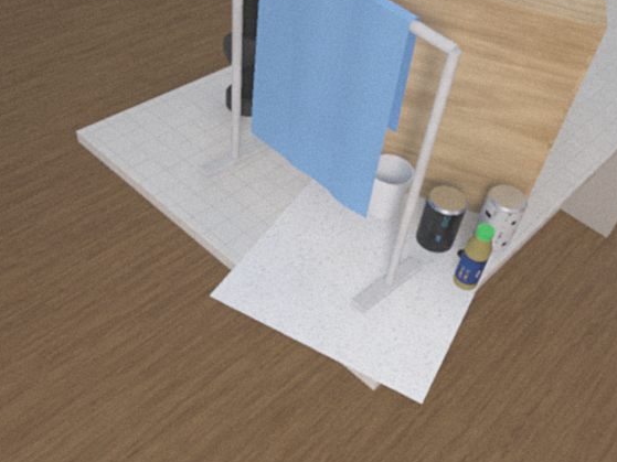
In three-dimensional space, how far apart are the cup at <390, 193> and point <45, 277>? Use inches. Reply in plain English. Just about 53.3 inches.
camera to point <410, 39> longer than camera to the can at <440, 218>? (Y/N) N
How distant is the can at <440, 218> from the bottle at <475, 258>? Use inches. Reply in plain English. About 3.8 inches, straight-line.
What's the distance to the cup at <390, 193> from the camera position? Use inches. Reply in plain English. Estimated at 46.8 inches.
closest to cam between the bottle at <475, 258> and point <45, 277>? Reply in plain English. That's the bottle at <475, 258>.
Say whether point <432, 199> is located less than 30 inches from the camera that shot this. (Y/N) N
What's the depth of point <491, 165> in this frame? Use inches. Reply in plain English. Roughly 47.2 inches.
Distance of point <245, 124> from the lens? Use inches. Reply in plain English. Point <245, 124> sits about 55.6 inches away.
